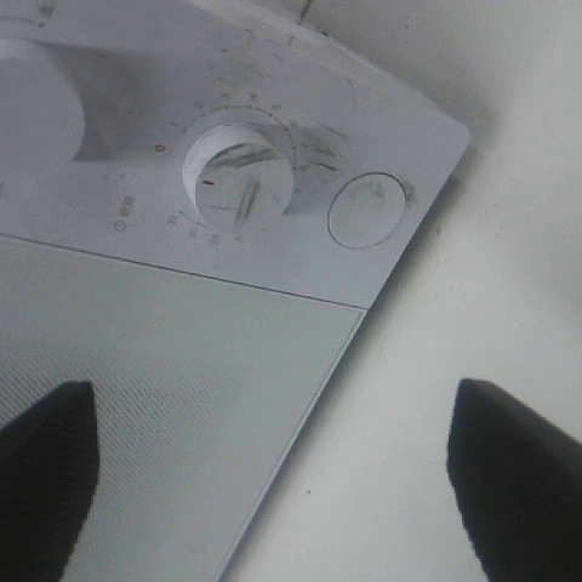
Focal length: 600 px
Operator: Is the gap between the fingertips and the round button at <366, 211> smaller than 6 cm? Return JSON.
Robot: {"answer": false}
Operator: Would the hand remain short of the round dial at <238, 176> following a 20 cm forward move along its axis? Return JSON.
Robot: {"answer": false}
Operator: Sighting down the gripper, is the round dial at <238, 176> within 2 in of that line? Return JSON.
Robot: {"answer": true}
